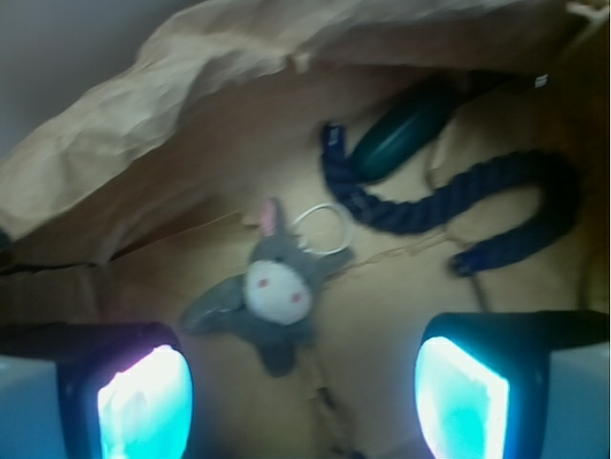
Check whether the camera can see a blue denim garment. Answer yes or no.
no

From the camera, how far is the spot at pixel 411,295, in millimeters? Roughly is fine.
176 mm

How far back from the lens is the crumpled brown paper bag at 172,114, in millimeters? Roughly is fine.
75 mm

